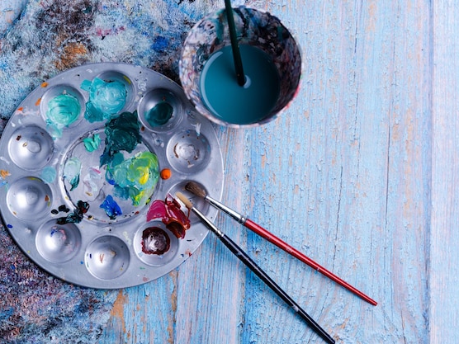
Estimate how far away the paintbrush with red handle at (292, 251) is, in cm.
78.1
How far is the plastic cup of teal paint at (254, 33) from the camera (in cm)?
76.4
